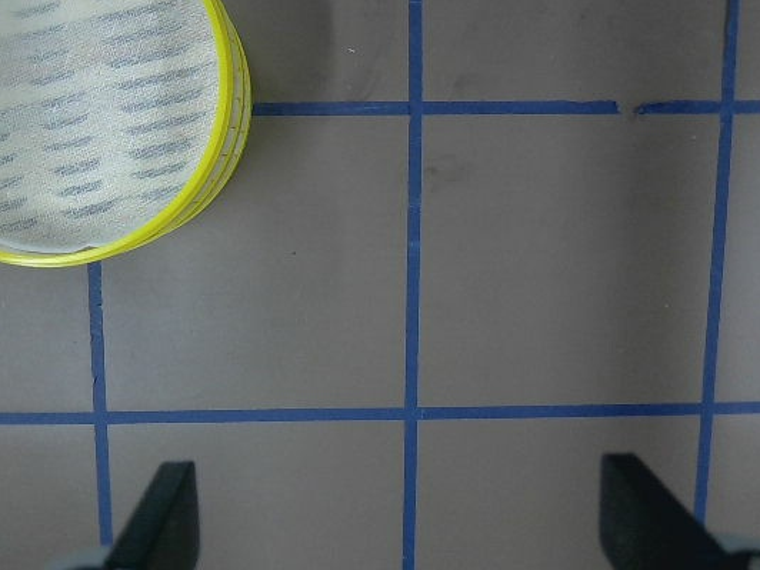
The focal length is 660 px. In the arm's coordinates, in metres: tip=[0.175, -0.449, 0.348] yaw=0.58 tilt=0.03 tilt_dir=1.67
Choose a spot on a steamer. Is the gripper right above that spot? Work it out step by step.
Steamer: pixel (219, 43)
Going straight down, the gripper lands at: (356, 273)
Gap right in the image ~ -0.076 m
Gap up in the image ~ 0.148 m
Image right, in the arm's axes = (cos(yaw), sin(yaw)) = (cos(0.58), sin(0.58)) = (0.836, 0.548)
Image up, in the arm's axes = (-sin(yaw), cos(yaw)) = (-0.548, 0.836)
Move = gap right * image right + gap up * image up = -0.076 * (0.836, 0.548) + 0.148 * (-0.548, 0.836) = (-0.145, 0.082) m
Goal = tip + move = (0.175, -0.449) + (-0.145, 0.082) = (0.030, -0.367) m
Distance to move = sqrt((-0.145)**2 + 0.082**2) = 0.167 m
Lined up (within 0.02 m)? 0.167 >= 0.02, so no
